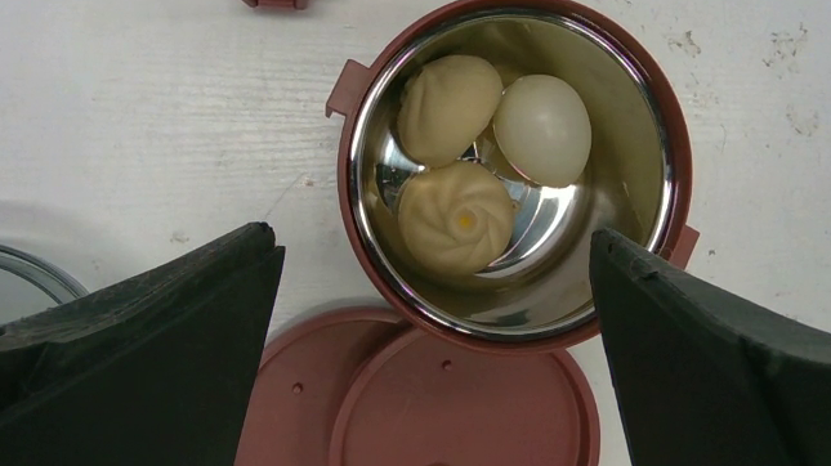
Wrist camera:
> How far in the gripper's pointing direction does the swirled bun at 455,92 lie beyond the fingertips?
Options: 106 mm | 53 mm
106 mm
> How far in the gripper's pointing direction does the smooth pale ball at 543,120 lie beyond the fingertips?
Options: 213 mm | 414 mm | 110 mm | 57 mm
110 mm
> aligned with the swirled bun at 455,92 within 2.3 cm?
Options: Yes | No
No
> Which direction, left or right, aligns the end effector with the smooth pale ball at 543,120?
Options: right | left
right
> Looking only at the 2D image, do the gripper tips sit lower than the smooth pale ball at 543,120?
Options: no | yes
yes
